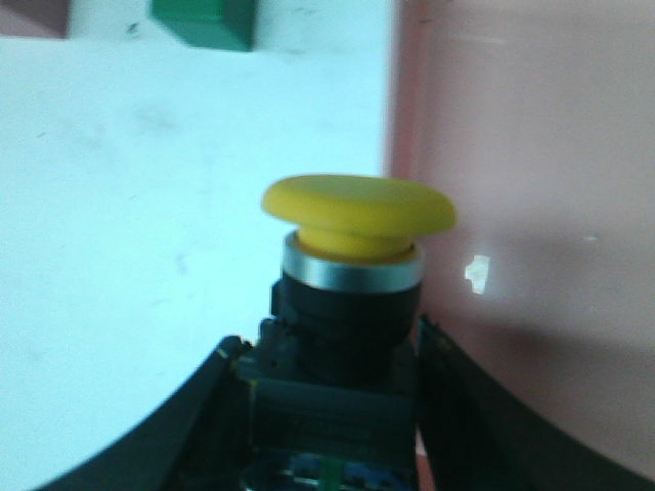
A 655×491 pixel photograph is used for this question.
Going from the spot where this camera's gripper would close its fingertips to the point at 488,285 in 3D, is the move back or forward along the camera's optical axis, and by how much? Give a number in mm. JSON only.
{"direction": "forward", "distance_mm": 188}

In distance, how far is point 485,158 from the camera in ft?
1.007

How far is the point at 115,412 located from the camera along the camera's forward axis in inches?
14.03

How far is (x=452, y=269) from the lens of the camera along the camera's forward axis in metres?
0.309

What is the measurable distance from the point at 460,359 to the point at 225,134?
0.921 feet

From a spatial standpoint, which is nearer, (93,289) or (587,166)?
(587,166)

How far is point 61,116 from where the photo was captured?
37.0 centimetres

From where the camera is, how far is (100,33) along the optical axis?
14.37 inches

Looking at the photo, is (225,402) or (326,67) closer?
(225,402)

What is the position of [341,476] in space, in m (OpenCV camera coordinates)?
(0.003, 0.044, 0.092)

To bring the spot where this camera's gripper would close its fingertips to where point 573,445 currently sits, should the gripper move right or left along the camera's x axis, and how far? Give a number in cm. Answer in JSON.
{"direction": "right", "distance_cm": 3.2}

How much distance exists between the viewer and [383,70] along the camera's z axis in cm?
32.5

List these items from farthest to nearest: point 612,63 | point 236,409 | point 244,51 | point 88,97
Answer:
point 88,97 → point 244,51 → point 612,63 → point 236,409

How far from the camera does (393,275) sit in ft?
0.300

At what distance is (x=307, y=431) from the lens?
0.301ft

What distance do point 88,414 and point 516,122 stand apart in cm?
34.8

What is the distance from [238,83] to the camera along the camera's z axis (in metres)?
0.344

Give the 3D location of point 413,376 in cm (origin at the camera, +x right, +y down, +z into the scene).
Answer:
(1.6, 2.6, 9.1)

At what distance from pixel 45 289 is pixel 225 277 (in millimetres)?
138

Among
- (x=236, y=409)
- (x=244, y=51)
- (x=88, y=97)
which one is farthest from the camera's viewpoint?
(x=88, y=97)

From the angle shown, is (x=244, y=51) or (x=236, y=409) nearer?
(x=236, y=409)

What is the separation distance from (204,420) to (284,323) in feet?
0.092

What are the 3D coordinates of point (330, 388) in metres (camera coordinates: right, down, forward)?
(0.001, 0.028, 0.091)

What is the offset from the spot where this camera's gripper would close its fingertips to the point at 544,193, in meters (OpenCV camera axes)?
(0.128, -0.056, 0.184)

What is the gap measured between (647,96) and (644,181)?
0.049 metres

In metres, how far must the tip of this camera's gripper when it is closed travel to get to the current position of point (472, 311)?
0.209
